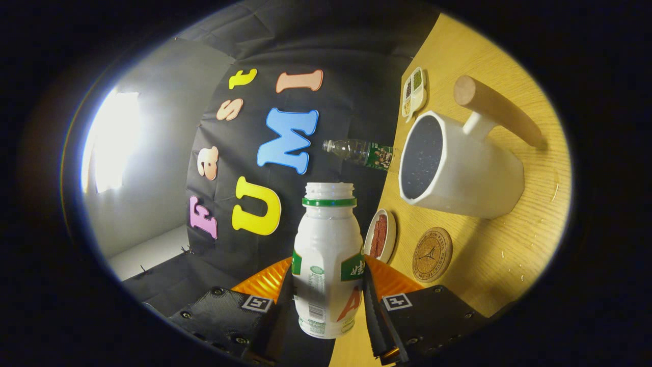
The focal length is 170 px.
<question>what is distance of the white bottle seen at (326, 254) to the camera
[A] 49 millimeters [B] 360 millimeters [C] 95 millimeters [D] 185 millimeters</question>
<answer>C</answer>
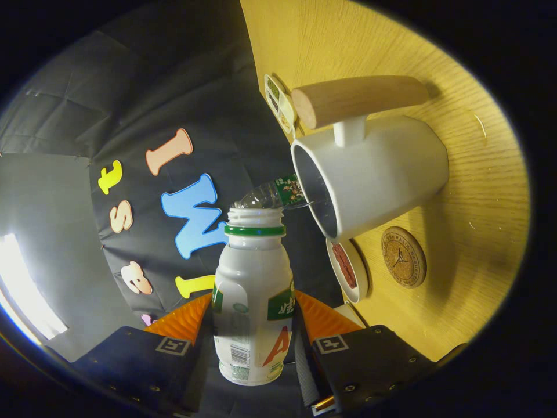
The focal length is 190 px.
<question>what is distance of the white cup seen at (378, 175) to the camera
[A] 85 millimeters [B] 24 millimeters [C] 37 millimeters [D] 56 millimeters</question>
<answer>A</answer>
